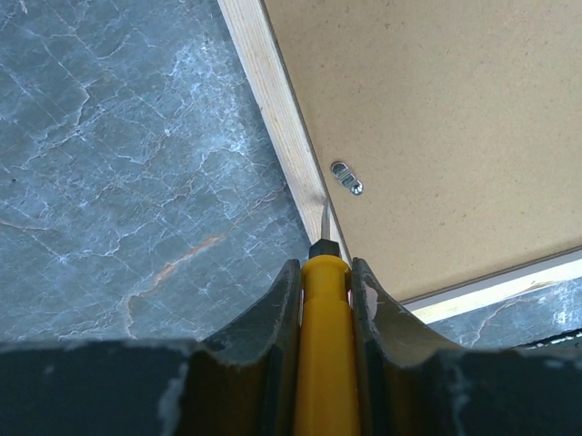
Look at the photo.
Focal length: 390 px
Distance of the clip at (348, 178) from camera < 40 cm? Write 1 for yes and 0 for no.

1

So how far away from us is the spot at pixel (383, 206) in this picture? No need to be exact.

21 cm

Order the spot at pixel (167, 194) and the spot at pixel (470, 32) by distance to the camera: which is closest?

the spot at pixel (470, 32)

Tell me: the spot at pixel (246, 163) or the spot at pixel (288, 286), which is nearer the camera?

the spot at pixel (288, 286)

